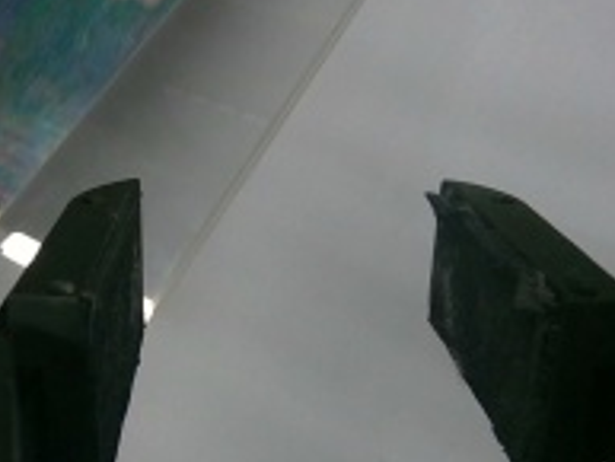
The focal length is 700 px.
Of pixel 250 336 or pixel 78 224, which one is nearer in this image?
pixel 78 224

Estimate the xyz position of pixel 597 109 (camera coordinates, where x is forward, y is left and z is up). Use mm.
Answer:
(202, -81, 34)

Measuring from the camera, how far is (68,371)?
7.1 centimetres

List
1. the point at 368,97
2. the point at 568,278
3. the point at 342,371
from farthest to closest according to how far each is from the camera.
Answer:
the point at 368,97 > the point at 342,371 > the point at 568,278

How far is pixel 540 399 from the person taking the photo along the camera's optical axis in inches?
3.03

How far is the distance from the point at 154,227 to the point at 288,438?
7.3 cm

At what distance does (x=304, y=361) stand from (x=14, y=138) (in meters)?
0.095

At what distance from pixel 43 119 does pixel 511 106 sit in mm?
131

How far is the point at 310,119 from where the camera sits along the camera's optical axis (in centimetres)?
21.4

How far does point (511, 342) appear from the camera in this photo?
0.082 m

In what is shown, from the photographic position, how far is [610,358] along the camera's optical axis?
0.074 metres

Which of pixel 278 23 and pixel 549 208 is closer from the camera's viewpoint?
pixel 549 208

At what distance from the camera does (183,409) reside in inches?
7.37

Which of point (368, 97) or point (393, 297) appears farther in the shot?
point (368, 97)

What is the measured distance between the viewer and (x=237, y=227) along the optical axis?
8.05 inches

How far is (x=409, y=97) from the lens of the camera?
0.212 meters

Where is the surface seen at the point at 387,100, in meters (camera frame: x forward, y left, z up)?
(0.213, -0.024, 0.040)

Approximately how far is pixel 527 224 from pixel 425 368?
0.102 metres

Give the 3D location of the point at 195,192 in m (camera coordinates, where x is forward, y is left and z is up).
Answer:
(0.211, 0.035, 0.012)

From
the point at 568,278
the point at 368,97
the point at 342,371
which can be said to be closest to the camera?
the point at 568,278

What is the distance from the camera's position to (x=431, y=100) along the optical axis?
0.211 metres

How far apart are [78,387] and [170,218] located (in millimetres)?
140

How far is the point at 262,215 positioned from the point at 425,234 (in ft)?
0.153
